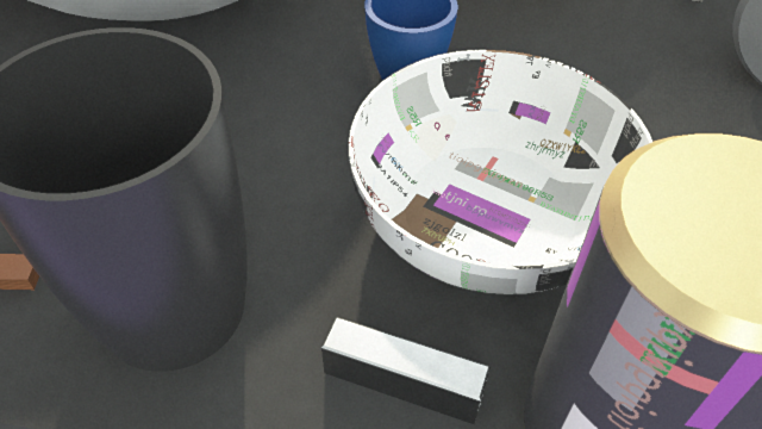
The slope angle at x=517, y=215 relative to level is 0°.
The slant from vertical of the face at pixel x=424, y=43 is 4°.
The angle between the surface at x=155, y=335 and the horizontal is 84°.
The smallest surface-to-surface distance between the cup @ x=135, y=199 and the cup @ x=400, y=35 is 122 millimeters.
